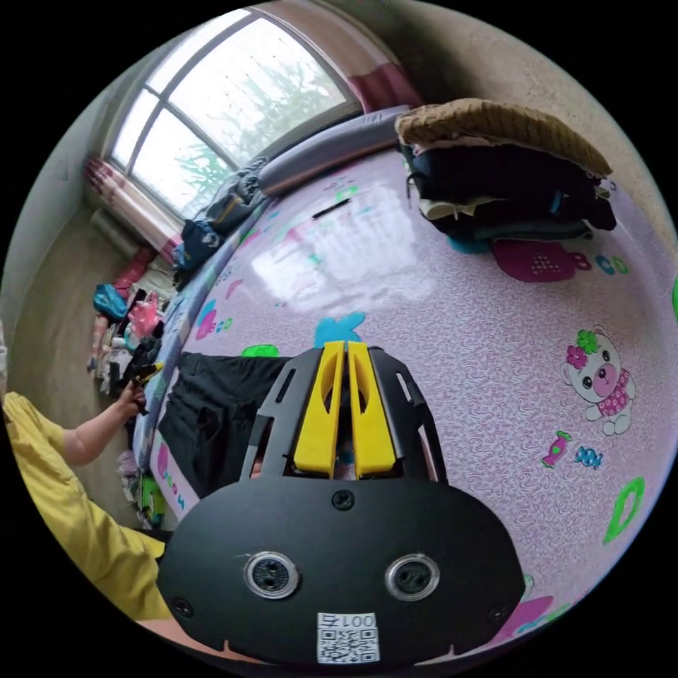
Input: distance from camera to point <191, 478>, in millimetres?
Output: 327 mm
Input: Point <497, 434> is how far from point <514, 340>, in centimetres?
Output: 11.9 cm
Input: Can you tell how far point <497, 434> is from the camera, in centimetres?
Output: 16.5 cm
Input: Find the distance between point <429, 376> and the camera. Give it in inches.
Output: 9.3 in
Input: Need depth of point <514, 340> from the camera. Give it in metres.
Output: 0.196 m
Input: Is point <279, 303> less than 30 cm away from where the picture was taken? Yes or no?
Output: no
